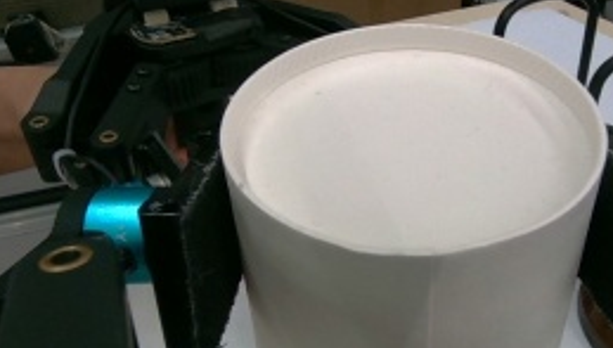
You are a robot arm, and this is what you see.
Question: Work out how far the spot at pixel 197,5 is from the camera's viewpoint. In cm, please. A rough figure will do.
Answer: 20 centimetres, roughly.

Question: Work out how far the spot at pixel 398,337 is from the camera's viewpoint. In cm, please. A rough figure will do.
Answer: 7 centimetres, roughly.

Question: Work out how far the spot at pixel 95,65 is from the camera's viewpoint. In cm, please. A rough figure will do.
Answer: 18 centimetres, roughly.

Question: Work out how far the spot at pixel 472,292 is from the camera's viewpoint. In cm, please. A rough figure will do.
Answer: 7 centimetres, roughly.

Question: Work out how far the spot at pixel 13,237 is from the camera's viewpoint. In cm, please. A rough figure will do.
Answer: 137 centimetres, roughly.

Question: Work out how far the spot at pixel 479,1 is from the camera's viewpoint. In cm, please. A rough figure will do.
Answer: 202 centimetres, roughly.

